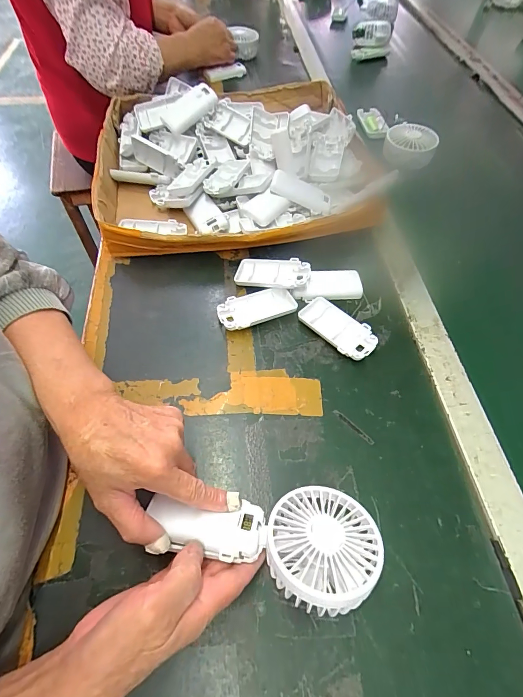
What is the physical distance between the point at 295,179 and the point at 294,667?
55.2 centimetres

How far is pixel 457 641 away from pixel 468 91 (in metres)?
1.086

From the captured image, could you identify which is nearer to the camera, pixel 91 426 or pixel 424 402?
pixel 91 426

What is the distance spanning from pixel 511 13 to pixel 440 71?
1.874ft

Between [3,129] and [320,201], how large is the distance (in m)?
2.094

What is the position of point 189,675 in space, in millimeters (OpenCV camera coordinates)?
(-54, 244, 267)

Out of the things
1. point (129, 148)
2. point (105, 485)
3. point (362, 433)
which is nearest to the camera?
point (105, 485)

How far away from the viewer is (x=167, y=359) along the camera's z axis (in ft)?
1.351

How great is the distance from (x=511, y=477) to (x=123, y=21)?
87.1 centimetres

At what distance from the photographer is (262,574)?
11.96 inches

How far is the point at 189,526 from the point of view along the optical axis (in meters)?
0.280

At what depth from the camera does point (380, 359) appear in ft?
1.389

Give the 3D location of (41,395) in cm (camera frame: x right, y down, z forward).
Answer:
(-16.9, 3.6, 27.5)

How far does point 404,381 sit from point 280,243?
0.825 ft

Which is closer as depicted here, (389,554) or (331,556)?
(331,556)

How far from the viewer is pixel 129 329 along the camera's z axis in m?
0.429

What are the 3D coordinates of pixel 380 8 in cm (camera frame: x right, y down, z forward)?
(31.9, -91.1, 95.7)

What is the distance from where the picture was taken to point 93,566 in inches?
11.94

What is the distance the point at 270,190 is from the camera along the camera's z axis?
504 millimetres

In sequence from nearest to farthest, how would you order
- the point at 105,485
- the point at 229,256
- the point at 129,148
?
1. the point at 105,485
2. the point at 229,256
3. the point at 129,148

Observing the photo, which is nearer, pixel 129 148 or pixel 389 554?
pixel 389 554

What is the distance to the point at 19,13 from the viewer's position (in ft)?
2.124

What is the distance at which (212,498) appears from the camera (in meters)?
0.282
